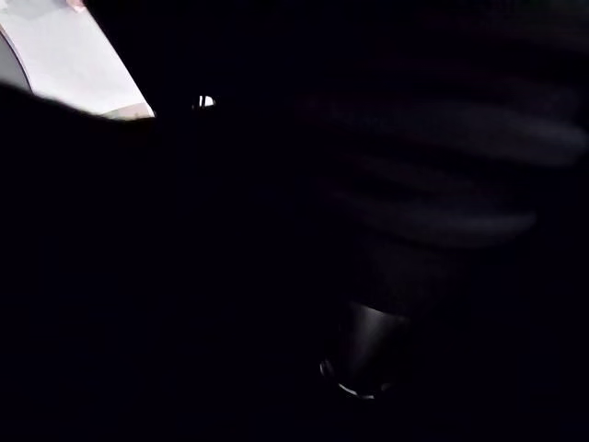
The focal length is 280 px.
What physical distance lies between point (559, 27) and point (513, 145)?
0.052 ft

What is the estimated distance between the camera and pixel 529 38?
0.125ft

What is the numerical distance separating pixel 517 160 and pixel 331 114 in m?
0.031

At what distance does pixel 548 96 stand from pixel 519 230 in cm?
2.3

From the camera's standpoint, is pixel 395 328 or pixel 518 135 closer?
pixel 518 135

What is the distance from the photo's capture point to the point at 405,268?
2.25 inches

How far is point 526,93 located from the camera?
4.2cm

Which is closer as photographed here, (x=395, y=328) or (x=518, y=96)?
(x=518, y=96)

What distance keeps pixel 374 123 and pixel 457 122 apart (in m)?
0.013

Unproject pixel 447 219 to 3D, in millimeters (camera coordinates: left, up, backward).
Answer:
(-26, 2, -49)

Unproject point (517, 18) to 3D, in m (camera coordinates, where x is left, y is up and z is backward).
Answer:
(-0.028, 0.028, -0.036)

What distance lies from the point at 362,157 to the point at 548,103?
2.9cm

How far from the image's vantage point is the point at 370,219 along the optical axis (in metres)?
0.053

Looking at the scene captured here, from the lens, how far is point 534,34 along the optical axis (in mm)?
36

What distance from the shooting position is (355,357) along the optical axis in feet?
0.232

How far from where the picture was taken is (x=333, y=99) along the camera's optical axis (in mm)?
50

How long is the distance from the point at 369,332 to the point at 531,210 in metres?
0.043

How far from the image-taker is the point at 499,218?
1.96 inches

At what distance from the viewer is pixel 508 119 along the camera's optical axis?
4.3 centimetres

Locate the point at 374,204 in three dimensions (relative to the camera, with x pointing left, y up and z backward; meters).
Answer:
(-0.013, 0.005, -0.051)
